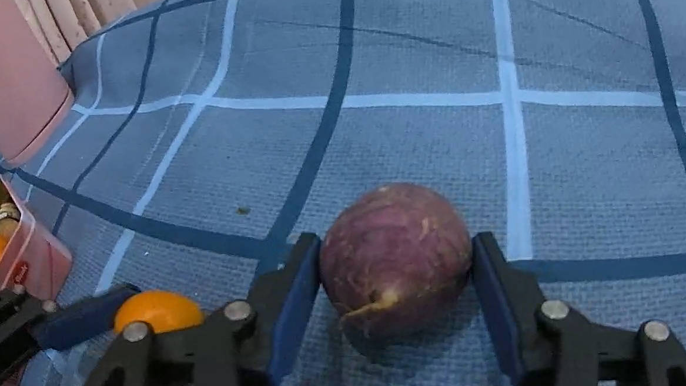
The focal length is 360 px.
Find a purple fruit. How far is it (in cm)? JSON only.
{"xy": [396, 253], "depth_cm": 9.4}
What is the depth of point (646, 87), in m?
0.18
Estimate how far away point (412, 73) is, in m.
0.22
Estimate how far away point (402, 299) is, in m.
0.09
